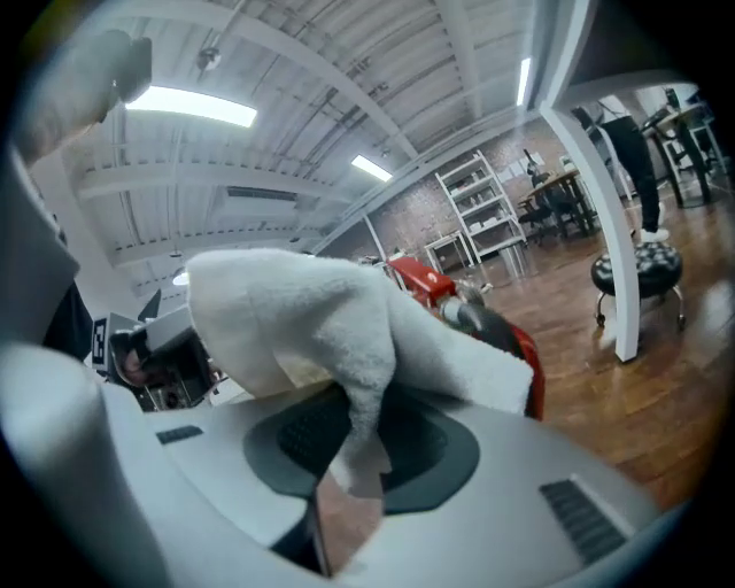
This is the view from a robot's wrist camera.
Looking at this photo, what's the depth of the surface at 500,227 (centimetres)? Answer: 317.2 cm
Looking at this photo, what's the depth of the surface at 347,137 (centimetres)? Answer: 244.5 cm
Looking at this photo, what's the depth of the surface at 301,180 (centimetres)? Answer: 297.1 cm
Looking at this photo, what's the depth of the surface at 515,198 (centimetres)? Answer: 279.2 cm
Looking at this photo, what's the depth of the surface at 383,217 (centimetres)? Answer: 462.8 cm
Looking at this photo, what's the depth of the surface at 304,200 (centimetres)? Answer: 384.0 cm
